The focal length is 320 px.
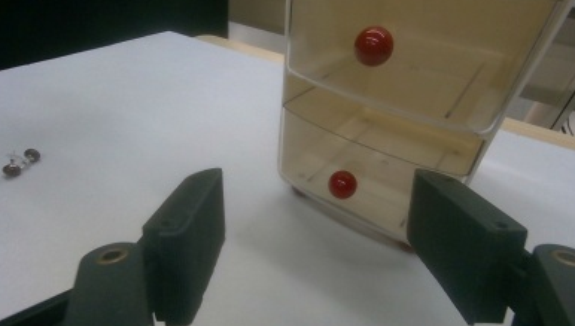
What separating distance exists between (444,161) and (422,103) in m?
0.036

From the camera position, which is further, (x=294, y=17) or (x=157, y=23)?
(x=157, y=23)

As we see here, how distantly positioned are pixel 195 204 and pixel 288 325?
5.33 inches

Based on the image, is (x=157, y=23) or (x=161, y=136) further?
(x=157, y=23)

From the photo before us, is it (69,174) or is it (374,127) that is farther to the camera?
(69,174)

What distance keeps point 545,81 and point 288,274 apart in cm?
169.3

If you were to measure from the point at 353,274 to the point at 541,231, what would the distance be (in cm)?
16.7

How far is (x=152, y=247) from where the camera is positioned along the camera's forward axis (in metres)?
0.067

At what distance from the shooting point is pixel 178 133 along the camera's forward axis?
0.334 metres

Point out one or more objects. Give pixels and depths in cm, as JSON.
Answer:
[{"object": "cabinet", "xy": [419, 101], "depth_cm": 15.5}]

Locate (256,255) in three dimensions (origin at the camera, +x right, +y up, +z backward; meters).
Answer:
(-0.021, -0.063, -0.219)

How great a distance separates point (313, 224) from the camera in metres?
0.246

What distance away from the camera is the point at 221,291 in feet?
0.642

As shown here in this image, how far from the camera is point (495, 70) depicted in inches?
5.44

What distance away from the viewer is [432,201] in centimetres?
8.7

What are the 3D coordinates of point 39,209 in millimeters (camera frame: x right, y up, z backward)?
(-184, -34, -238)

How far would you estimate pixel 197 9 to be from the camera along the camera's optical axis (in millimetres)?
1102

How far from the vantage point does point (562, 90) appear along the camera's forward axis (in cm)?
138.7
